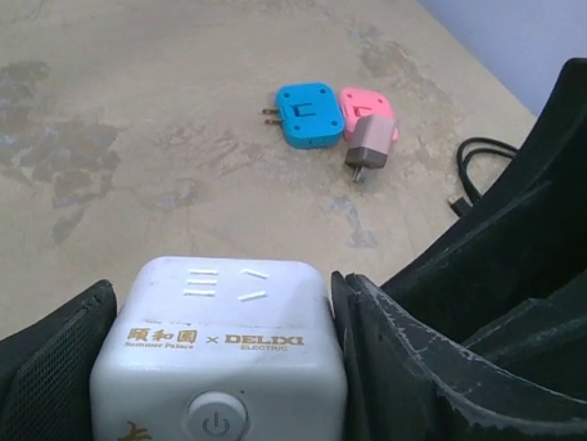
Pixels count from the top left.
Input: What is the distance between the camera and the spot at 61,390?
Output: Its depth is about 10.0cm.
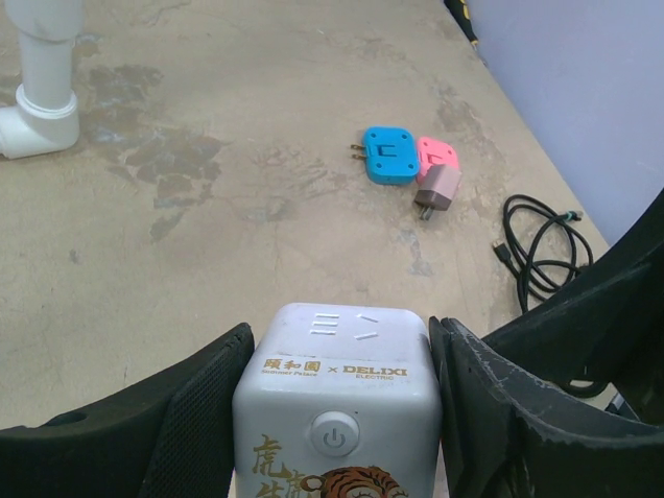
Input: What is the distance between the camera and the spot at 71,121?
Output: Its depth is about 32.8cm.
